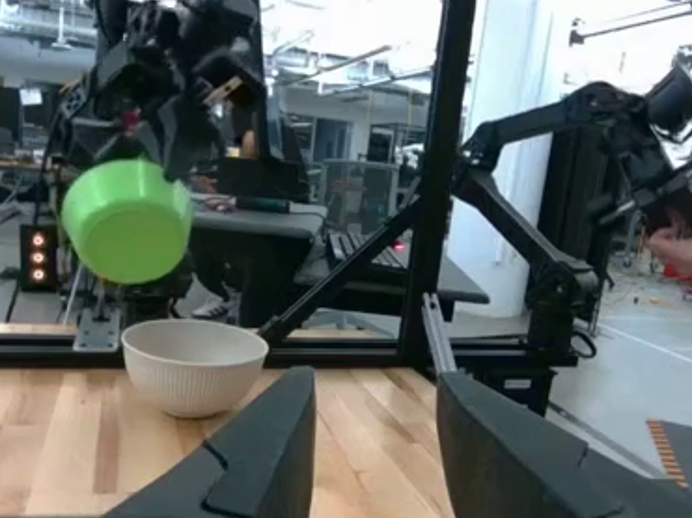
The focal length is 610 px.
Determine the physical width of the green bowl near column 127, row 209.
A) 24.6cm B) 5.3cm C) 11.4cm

C)

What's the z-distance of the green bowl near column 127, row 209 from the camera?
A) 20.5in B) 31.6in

A)

